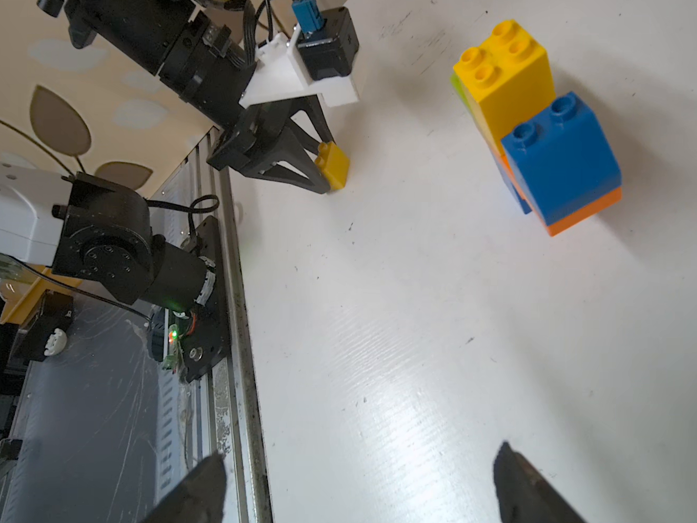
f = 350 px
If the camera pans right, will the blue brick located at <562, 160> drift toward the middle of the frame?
Yes

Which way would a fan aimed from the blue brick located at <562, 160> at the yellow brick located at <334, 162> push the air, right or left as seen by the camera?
Left

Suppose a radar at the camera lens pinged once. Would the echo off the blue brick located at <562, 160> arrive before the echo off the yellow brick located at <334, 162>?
Yes

